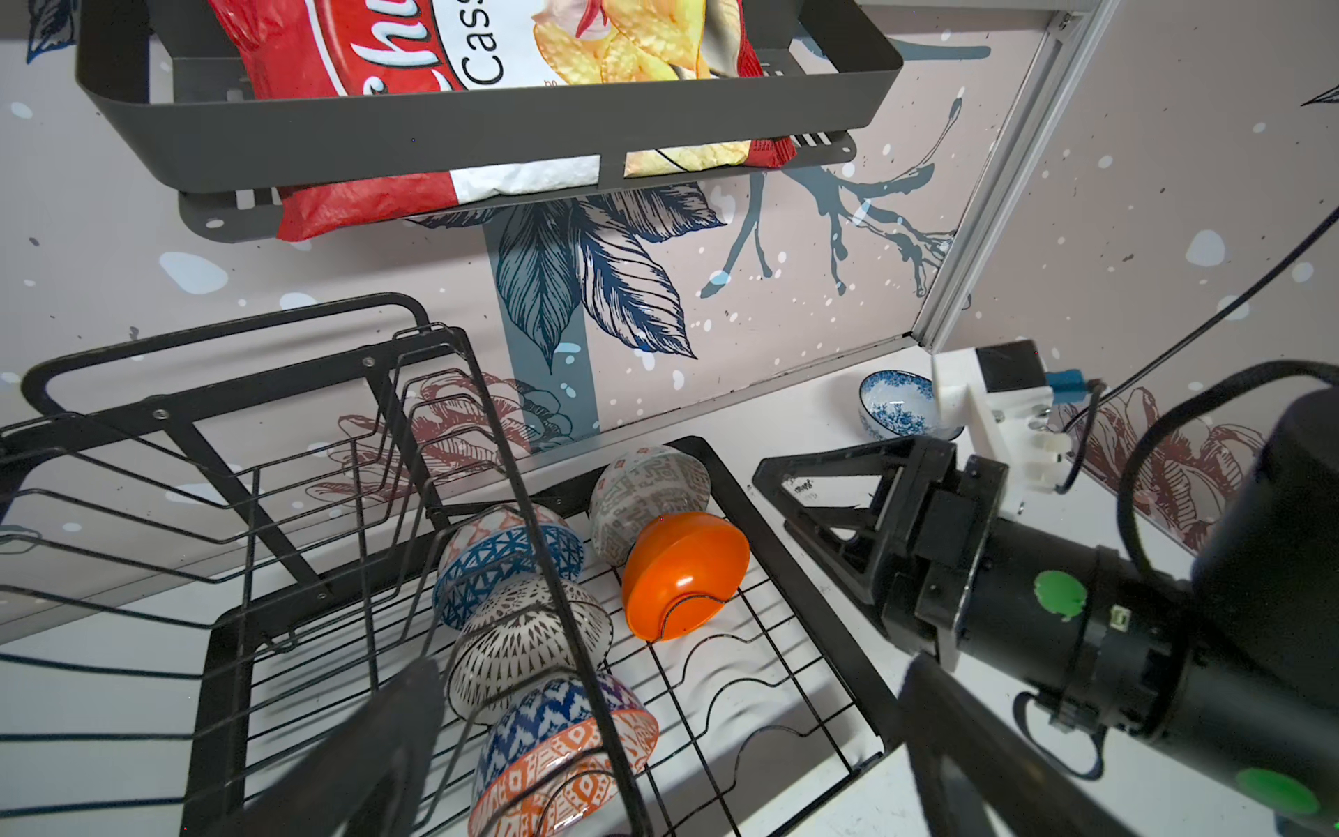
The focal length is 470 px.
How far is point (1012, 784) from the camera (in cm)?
6.5
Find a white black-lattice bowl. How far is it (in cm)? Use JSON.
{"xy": [509, 646], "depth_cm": 30.7}
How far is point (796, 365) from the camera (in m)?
0.715
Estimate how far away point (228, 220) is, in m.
0.216
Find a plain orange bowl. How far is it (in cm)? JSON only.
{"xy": [690, 553], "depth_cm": 38.2}
